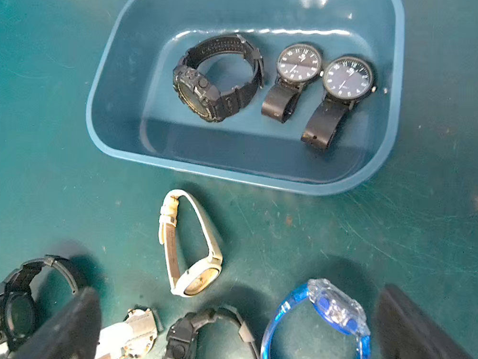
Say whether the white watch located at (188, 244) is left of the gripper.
yes

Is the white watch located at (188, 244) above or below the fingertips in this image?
above

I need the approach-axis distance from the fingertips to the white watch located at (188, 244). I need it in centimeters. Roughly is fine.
15cm

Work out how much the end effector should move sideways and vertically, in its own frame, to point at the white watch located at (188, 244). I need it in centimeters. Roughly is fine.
4cm to the left, 12cm down

